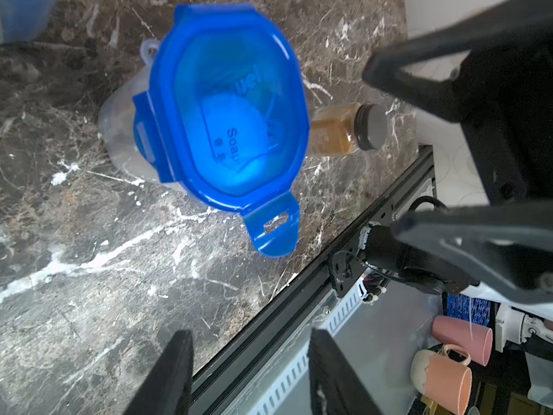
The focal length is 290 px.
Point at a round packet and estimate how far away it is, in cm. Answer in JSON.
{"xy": [225, 136], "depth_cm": 12.4}
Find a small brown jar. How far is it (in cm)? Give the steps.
Position in the image: (345, 132)
Endpoints: (343, 105), (348, 153)
Size in the image = sqrt((348 - 343)**2 + (153 - 105)**2) = 48 px
True size ~ 4.7 cm
Depth = focal length * true size / size in the image = 290 * 4.7 / 48 = 28.4 cm
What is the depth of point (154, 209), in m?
0.255
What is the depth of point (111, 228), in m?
0.233
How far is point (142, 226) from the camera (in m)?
0.249
